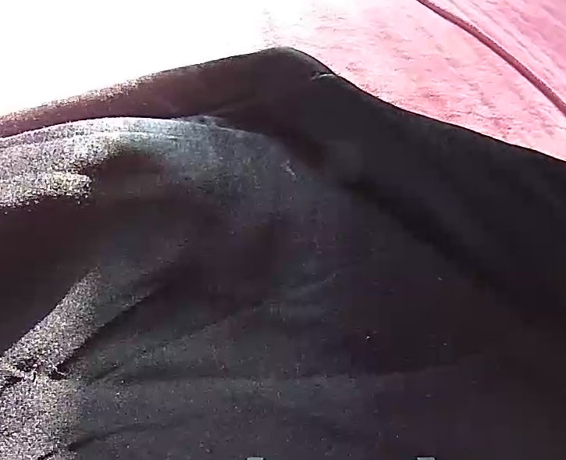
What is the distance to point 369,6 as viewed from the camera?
0.487 m

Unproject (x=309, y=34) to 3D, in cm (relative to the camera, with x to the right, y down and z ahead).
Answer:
(1.9, -17.7, 40.8)

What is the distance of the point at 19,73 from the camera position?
1.012 ft

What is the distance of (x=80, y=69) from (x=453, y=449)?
1.107 feet

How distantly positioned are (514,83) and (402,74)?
0.149 meters

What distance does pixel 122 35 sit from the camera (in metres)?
0.358

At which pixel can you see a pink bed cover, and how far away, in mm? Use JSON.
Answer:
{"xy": [506, 54], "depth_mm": 494}

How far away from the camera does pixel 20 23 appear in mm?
369

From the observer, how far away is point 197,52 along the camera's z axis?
1.166 feet

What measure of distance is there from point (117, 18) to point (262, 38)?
0.425 ft

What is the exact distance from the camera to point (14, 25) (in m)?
0.366

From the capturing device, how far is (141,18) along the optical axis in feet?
1.255

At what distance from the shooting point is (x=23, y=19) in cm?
37.4

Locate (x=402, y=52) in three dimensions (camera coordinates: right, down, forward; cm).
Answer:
(10.6, -17.2, 42.5)
